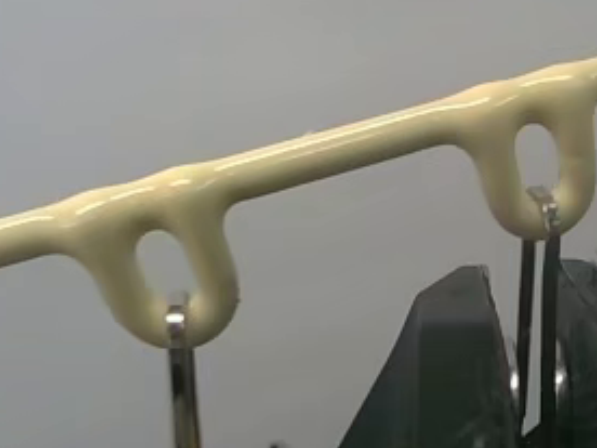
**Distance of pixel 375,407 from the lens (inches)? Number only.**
3.0

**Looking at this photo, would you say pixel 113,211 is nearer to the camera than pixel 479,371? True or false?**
False

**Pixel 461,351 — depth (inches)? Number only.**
3.0

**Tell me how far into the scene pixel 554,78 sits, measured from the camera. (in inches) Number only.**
4.0

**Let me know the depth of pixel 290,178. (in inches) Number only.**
4.2

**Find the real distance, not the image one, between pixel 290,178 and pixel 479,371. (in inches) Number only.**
1.6

